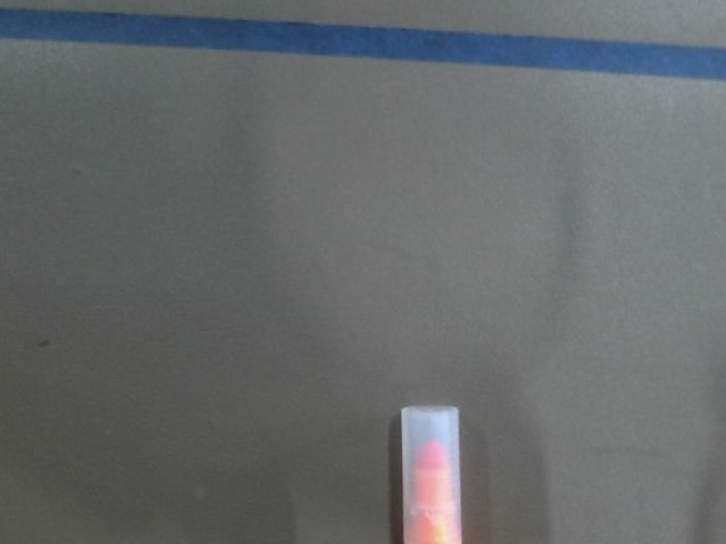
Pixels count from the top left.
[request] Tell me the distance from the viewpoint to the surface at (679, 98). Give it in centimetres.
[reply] ~17 centimetres
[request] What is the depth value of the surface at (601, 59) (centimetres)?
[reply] ~18 centimetres
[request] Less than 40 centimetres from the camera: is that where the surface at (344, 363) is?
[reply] yes
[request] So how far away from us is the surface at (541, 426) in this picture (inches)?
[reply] ~6 inches
